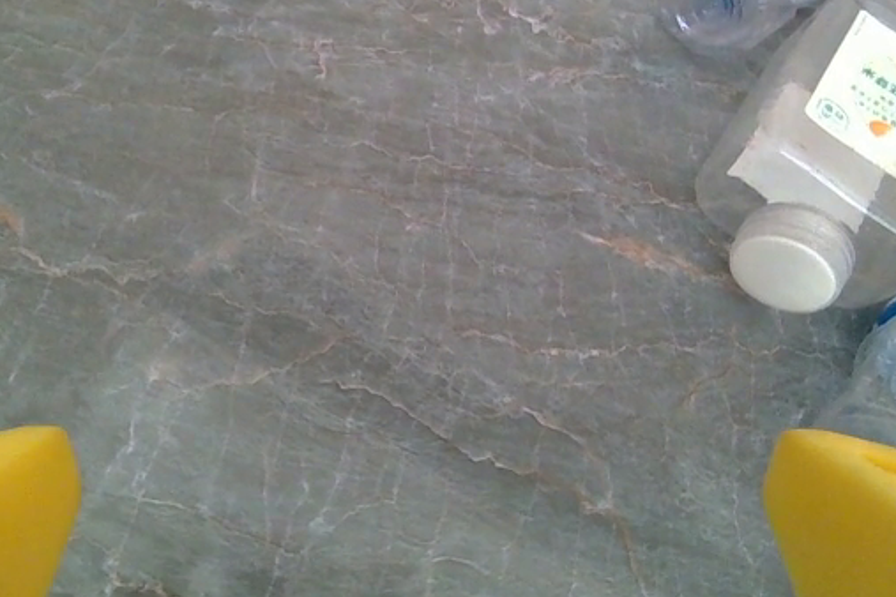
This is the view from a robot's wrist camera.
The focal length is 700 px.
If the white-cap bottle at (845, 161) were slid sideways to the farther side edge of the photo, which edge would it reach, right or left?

left

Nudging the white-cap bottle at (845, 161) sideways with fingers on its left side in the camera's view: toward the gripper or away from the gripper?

away from the gripper

